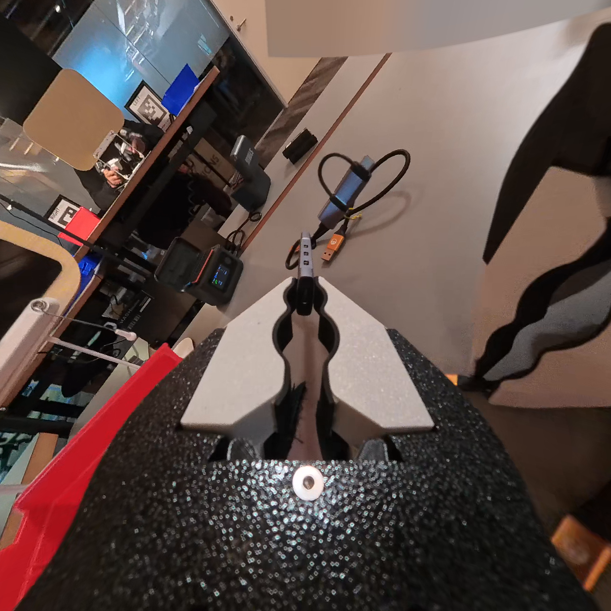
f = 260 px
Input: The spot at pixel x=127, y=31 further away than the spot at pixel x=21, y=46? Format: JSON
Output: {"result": true}
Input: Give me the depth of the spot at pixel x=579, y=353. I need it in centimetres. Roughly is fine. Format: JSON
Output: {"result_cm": 9}
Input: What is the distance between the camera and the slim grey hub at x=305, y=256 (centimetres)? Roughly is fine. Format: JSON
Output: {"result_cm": 15}
